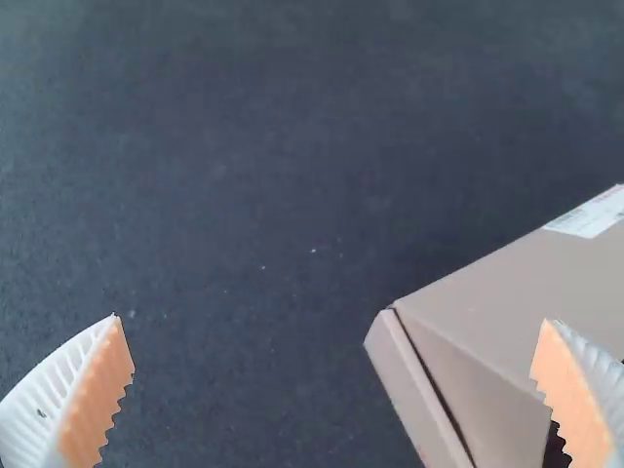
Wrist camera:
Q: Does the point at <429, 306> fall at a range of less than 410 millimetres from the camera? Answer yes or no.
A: yes
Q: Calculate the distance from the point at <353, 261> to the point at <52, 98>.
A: 297 millimetres
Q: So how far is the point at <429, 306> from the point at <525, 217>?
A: 172 millimetres
